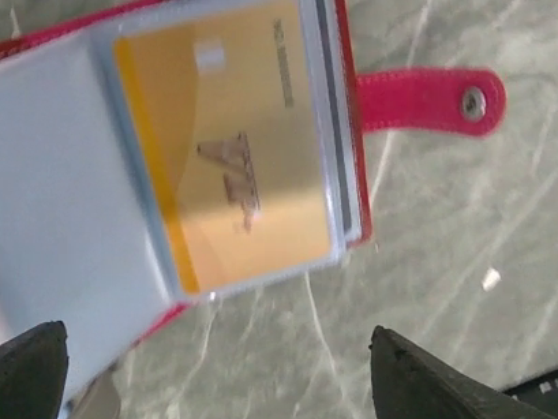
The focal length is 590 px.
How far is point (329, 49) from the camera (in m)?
0.186
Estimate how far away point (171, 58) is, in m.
0.167
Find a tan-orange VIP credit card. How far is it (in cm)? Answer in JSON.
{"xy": [212, 73], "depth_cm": 17.1}
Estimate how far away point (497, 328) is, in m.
0.289
